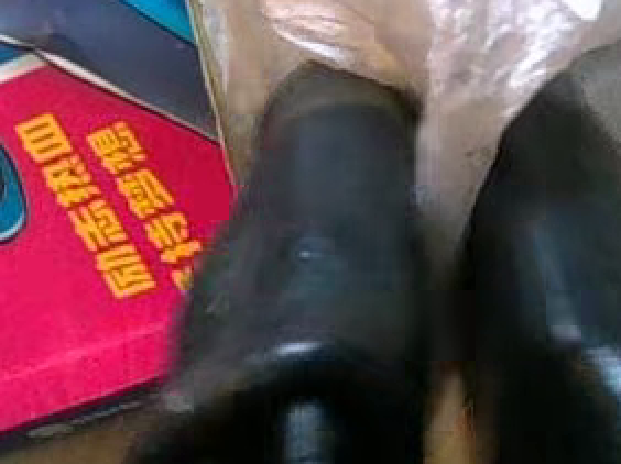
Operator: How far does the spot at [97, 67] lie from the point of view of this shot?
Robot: 0.109m
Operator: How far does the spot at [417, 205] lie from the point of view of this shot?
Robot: 0.065m
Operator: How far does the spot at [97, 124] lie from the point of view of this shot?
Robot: 0.107m
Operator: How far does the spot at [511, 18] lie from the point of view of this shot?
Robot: 0.064m
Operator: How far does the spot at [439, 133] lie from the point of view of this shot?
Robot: 0.065m
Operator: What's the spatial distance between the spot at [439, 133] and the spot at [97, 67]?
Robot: 0.057m
